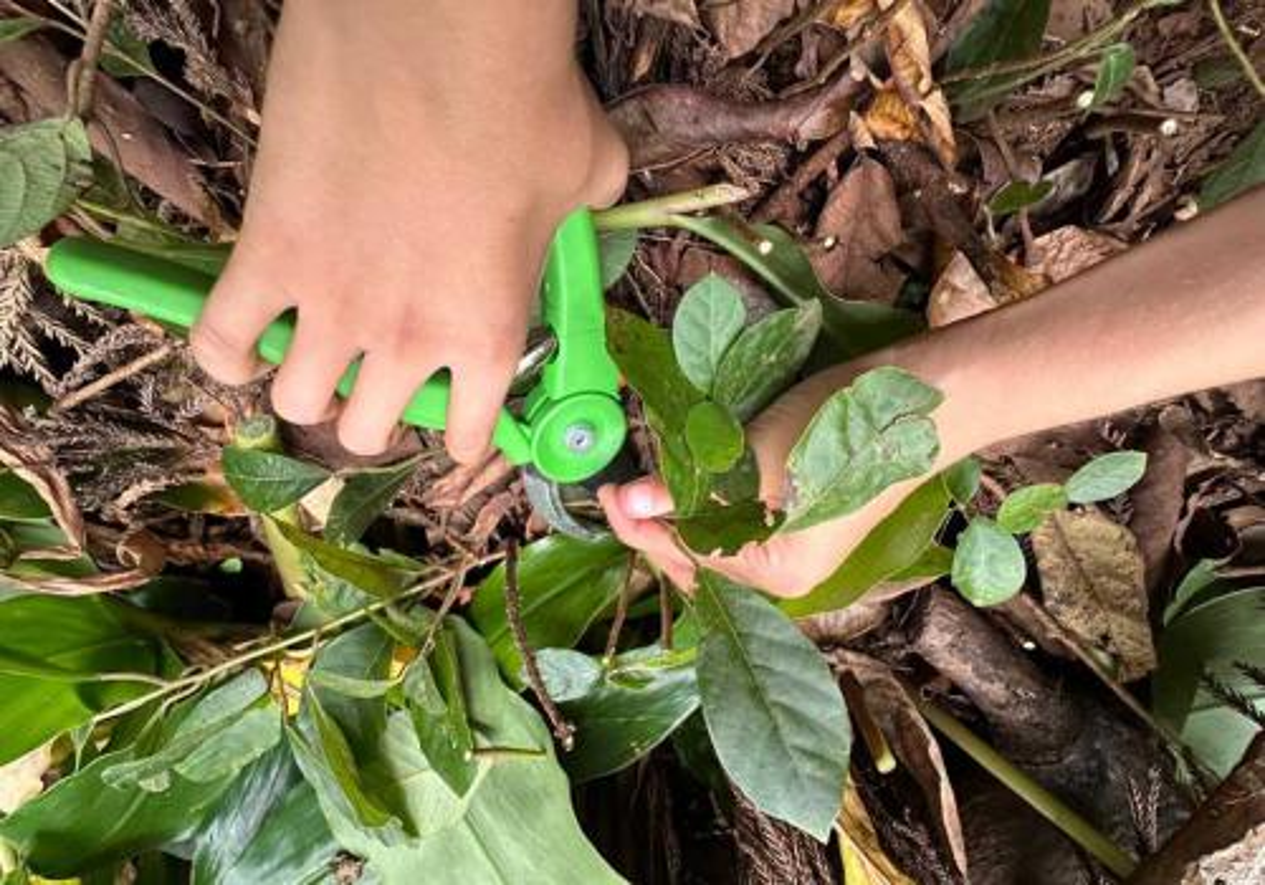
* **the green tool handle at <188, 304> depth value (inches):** 18
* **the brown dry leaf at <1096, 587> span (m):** 0.06
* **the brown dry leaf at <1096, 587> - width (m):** 0.03
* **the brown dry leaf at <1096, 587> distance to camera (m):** 0.63
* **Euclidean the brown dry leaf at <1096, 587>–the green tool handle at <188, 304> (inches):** 13
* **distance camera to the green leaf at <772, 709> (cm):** 50
